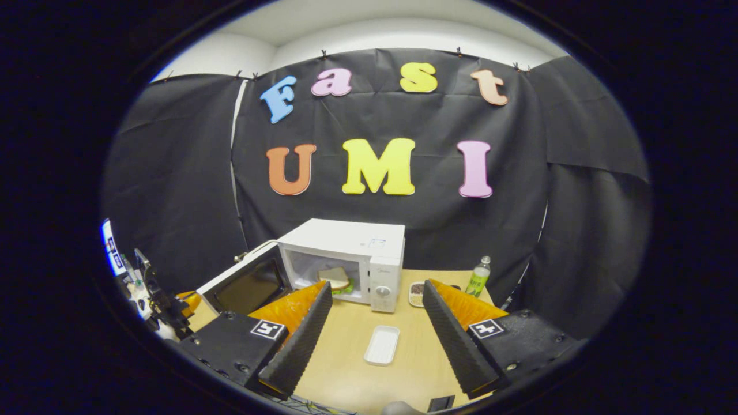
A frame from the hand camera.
Between the small dish at pixel x=416, y=293 and the green bottle at pixel x=477, y=276, which is at greater depth?

The small dish

How far is the small white tray at pixel x=381, y=344 from me, looking through this camera (centimetres)?

Approximately 39.2 cm

distance from camera to the white microwave oven at pixel x=352, y=260 (centimetres)?

Approximately 50.2 cm

Determine whether the spot at pixel x=414, y=247 is located at a distance greater than 40 cm from the camera. Return a boolean.

True

In three-dimensional space, how far apart are the white microwave oven at pixel x=352, y=260 and the spot at pixel x=500, y=317 (centimetres)?

Approximately 46.2 cm

Tell me how far it is between the small white tray at pixel x=381, y=344 and the sandwich at pixel x=335, y=279. (in centimetres)

Approximately 33.0 cm

